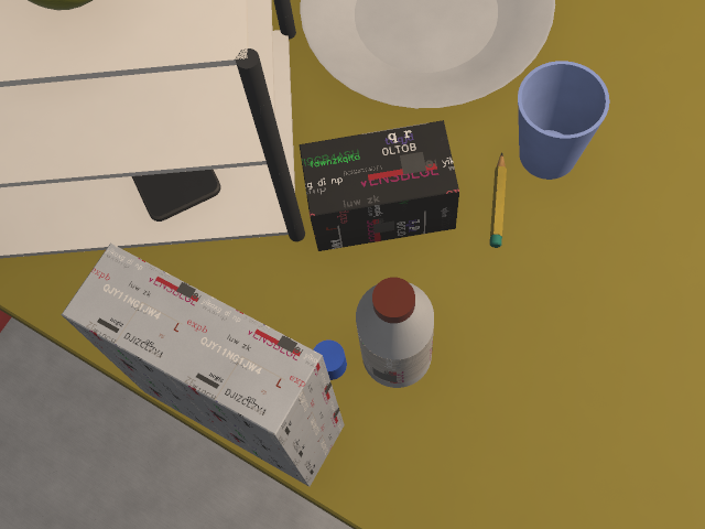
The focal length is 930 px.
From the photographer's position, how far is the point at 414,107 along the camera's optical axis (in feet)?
2.739

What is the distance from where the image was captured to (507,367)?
76.5 centimetres

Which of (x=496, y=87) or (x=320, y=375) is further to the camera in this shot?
(x=496, y=87)

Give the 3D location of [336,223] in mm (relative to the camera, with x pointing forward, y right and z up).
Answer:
(765, -13, 34)

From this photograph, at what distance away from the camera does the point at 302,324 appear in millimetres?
789

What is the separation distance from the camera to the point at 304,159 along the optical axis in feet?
2.509

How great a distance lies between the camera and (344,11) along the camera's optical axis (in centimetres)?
89.9

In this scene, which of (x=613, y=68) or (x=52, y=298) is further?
(x=613, y=68)

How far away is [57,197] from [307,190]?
0.250 metres

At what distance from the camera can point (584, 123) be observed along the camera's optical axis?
2.625ft

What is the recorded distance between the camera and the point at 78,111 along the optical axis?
2.366 ft

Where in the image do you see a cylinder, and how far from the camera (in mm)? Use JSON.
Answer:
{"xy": [333, 357], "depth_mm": 750}

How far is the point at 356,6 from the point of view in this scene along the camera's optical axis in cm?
90.5

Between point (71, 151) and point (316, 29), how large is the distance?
0.934 ft

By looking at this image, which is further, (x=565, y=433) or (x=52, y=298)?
(x=52, y=298)

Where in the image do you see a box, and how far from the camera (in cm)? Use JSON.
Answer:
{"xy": [210, 362], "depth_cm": 57.1}

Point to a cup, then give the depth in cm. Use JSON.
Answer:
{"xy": [559, 111], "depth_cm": 81.6}

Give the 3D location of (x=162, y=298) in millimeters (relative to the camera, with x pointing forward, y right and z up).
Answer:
(589, -121, -21)

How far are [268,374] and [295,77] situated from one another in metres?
0.401

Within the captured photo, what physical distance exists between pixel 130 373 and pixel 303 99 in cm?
32.3
